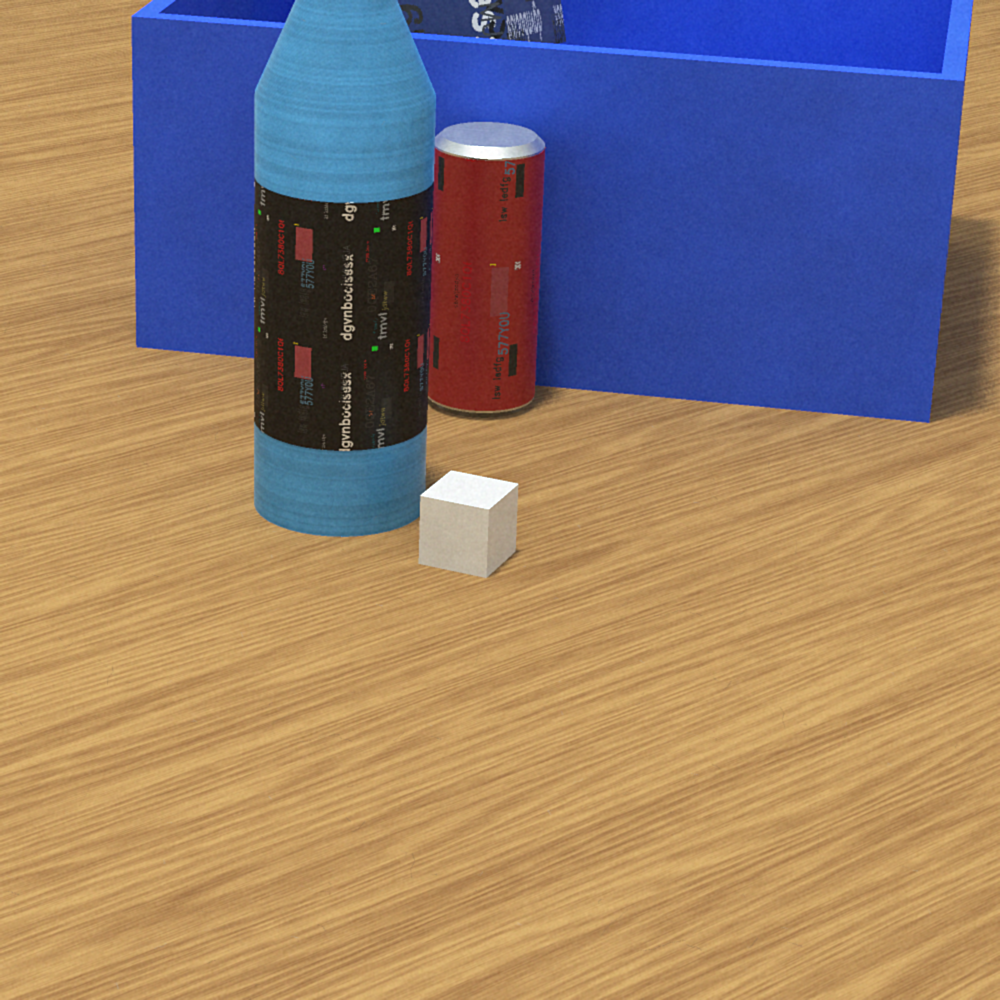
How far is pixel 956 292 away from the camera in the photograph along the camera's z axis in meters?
1.563

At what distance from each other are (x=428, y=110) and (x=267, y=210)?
7.9cm

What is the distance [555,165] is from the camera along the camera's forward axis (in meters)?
1.358

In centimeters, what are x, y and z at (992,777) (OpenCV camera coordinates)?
(18.1, 10.2, 103.7)

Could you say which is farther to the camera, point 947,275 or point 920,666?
point 947,275

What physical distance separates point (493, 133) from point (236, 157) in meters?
0.138

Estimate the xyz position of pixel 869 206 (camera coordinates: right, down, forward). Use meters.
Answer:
(0.175, -0.139, 1.338)

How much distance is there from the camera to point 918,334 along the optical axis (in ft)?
4.454

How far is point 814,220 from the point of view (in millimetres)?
1346

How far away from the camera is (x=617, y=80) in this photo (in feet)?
4.386

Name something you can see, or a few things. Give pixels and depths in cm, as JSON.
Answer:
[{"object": "block", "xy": [468, 523], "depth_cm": 118.0}]

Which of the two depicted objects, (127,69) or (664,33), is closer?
(664,33)

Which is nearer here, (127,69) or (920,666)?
(920,666)

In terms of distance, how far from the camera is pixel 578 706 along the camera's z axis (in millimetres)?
1079

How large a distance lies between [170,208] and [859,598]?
1.400 feet

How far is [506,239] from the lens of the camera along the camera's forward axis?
132.1 cm

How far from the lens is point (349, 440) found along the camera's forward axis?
47.36 inches

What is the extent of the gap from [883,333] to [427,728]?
1.330 feet
